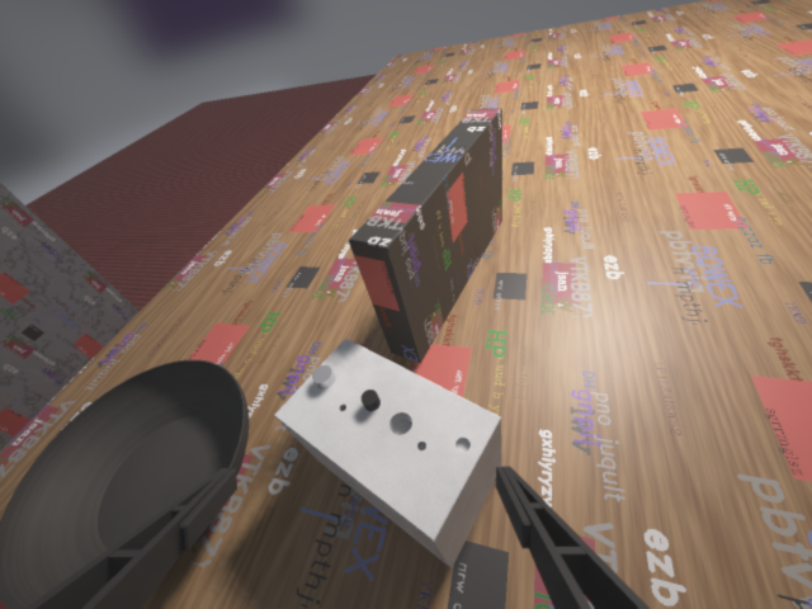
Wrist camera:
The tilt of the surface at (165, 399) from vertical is 47°.
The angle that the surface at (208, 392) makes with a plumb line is 48°.
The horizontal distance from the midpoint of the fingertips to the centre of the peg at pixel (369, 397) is 6 cm.
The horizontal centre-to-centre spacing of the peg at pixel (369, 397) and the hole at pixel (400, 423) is 2 cm.
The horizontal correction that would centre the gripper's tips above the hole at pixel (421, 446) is 3 cm.
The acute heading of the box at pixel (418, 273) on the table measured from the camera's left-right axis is 61°.
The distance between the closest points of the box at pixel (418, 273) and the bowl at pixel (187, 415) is 11 cm.
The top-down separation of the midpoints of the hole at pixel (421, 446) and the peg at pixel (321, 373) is 7 cm.
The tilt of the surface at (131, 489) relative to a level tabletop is 0°.
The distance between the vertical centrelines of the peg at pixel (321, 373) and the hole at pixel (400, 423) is 6 cm.
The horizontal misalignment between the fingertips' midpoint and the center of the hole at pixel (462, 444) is 4 cm.
